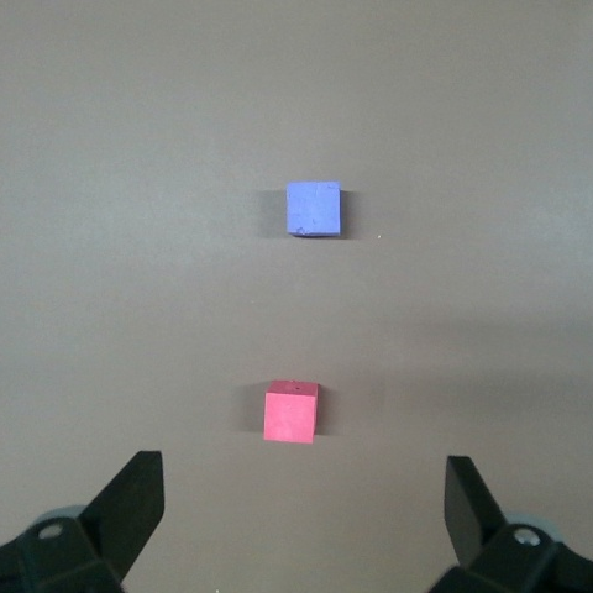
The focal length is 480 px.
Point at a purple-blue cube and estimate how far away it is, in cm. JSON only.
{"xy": [313, 200], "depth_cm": 55.1}
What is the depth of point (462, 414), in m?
0.63
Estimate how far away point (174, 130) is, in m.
0.60
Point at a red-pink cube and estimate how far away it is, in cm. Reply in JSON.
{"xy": [290, 400], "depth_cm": 57.3}
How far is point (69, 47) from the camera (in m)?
0.60
